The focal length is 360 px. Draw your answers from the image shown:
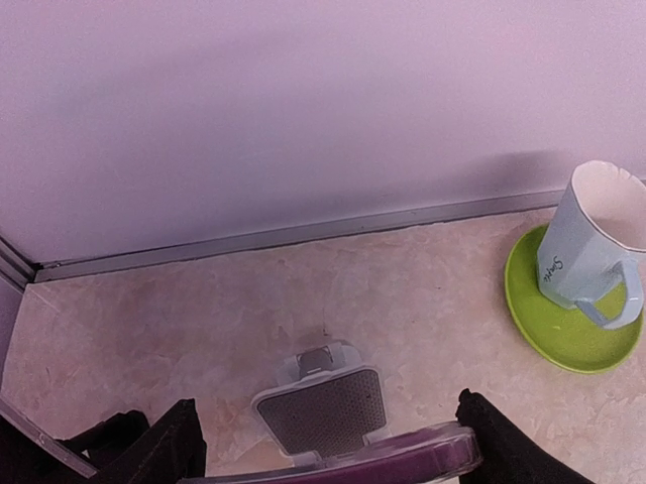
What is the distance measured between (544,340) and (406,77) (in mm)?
233

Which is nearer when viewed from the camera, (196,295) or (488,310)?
(488,310)

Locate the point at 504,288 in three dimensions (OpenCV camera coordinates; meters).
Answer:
(0.159, 0.041, 0.286)

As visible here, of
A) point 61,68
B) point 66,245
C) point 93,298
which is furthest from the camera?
point 66,245

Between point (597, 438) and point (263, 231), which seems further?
point (263, 231)

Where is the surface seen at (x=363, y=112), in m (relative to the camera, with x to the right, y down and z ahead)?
(0.031, -0.101, 0.263)

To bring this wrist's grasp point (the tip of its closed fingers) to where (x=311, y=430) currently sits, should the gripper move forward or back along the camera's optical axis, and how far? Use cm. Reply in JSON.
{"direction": "forward", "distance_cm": 7.9}

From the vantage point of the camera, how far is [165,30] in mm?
191

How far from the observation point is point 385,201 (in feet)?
1.148

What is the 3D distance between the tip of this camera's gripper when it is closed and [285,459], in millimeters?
175

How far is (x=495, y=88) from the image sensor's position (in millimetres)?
247

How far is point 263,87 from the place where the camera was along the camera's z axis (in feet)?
0.780

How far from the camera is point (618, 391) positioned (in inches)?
8.33

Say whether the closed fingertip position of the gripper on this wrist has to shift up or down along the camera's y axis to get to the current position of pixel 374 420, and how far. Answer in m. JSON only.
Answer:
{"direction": "down", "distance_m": 0.050}

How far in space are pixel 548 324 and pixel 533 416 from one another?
0.080 meters

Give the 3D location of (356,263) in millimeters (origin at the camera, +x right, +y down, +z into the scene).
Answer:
(29, 19, 321)

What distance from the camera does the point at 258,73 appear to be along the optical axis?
22.8 cm

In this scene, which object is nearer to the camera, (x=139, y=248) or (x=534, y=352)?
(x=534, y=352)

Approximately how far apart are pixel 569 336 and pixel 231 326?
11.49 inches

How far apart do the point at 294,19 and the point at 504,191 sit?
10.81 inches

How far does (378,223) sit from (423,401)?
0.577 feet

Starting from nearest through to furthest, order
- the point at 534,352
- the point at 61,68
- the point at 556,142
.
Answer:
the point at 61,68, the point at 534,352, the point at 556,142

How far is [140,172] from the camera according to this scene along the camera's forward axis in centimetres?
28.8

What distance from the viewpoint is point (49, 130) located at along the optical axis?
9.15 inches

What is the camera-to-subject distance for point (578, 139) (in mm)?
291

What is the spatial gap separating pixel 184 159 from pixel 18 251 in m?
0.322

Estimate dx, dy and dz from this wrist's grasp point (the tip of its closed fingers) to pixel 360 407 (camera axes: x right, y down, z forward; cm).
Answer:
(1.8, 3.5, 7.7)
